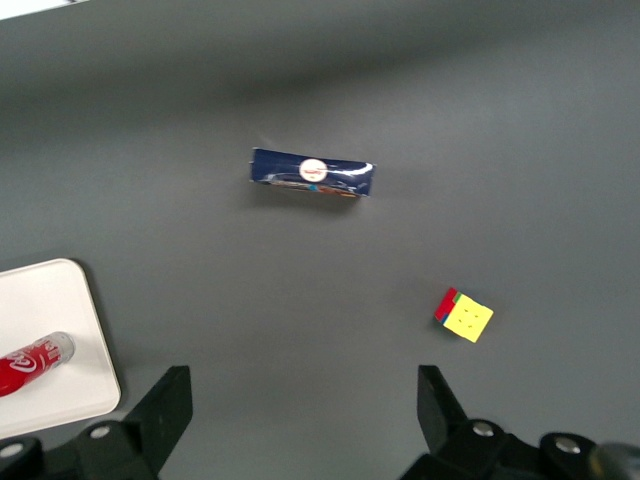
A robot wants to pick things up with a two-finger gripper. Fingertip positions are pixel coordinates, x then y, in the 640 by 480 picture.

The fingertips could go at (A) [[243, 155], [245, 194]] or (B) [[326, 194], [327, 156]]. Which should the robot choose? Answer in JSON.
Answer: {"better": "B", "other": "slips"}

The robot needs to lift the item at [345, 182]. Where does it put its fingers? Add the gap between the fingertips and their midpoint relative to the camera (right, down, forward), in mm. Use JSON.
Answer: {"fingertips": [[309, 193], [315, 151]], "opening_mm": 56, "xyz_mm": [-16, -89, 509]}

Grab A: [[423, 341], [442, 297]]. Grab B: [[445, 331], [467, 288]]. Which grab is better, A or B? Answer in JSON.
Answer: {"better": "B", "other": "slips"}

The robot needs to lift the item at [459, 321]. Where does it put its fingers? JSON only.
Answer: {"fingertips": [[449, 333], [470, 290]]}

